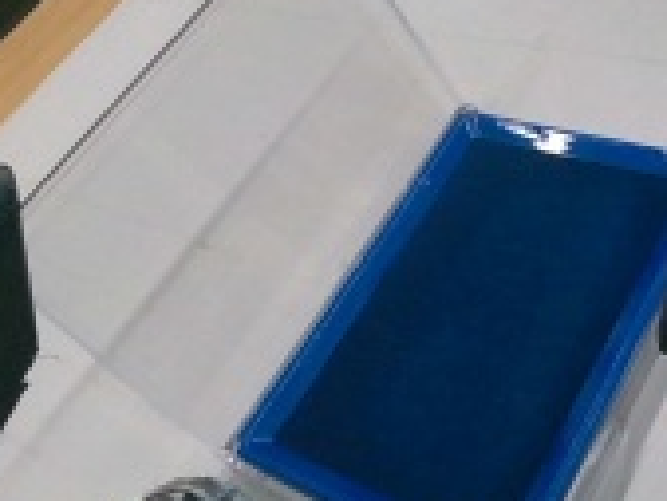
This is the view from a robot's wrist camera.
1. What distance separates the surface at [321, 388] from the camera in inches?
It's about 9.1 in away.
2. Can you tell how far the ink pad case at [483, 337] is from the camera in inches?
It's about 8.9 in away.
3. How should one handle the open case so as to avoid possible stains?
Hold it by the outer edges and avoid touching the pad.
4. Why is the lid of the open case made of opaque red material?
It is not; the lid is transparent and colourless.
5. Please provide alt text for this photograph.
An open case with a clear lid and a dark blue pad inside rests on a white surface.
